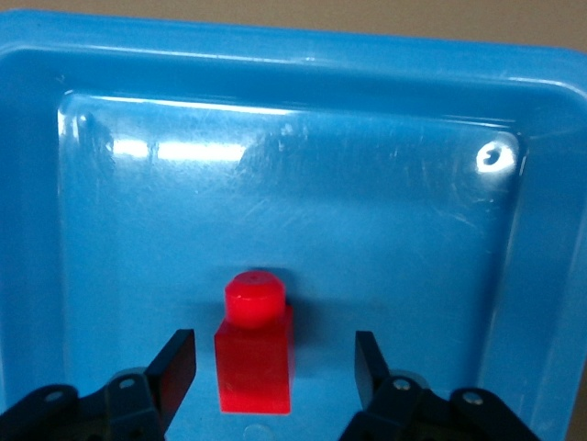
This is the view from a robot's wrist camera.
Say the move that gets the fingers lined up with the blue tray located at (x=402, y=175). Give it in m. right by 0.058 metres, up by 0.085 metres
my fingertips and the red block: how far apart? Give it in m. 0.024 metres
